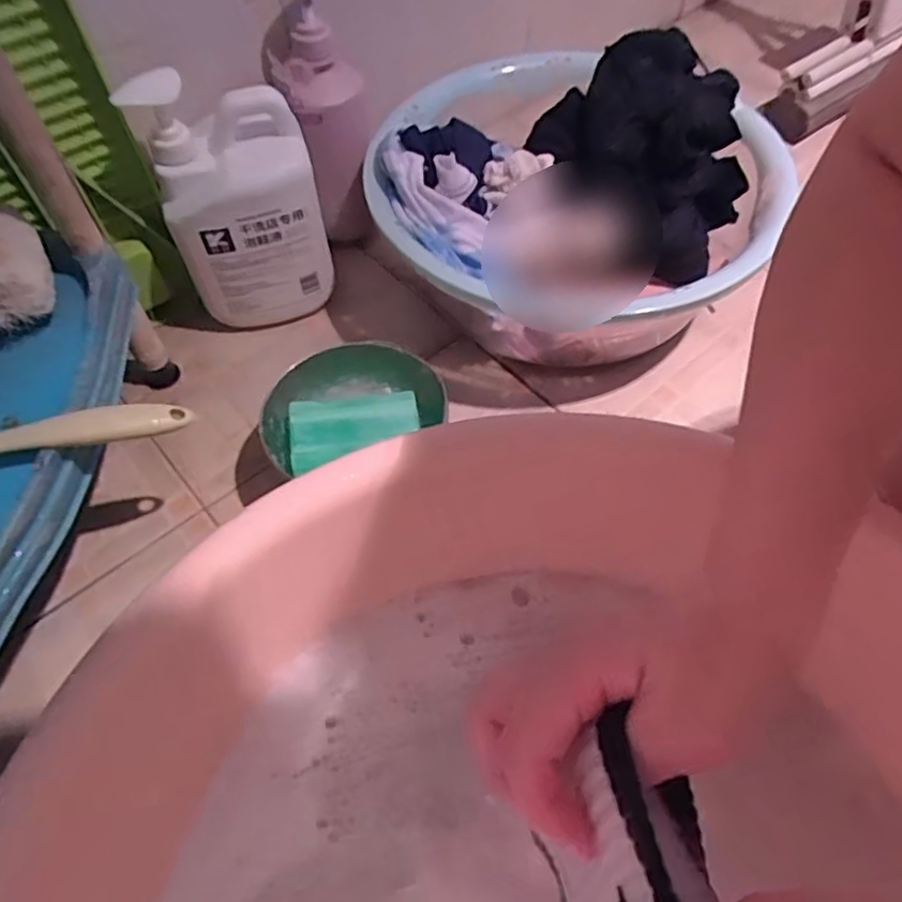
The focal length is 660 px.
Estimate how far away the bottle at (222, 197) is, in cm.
62.7
